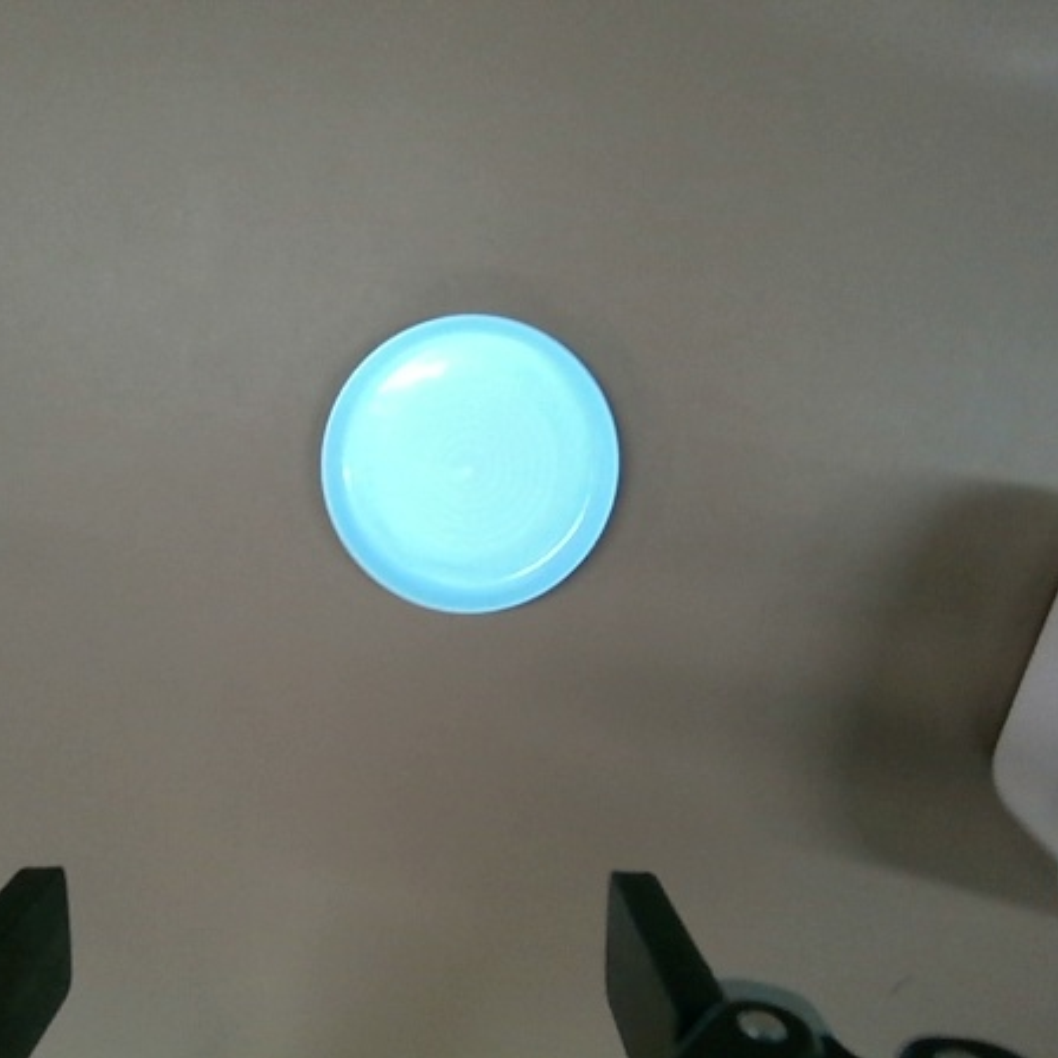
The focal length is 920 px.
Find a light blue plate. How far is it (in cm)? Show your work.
Position in the image: (468, 461)
Edges: (469, 315), (469, 612)
Size in pixels = 612 − 315 = 297 px
True size ≈ 18.7 cm
Depth = focal length × true size / size in pixels = 920 × 18.7 / 297 = 57.9 cm
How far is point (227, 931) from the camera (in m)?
0.67
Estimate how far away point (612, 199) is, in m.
0.55
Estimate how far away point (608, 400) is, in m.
0.57
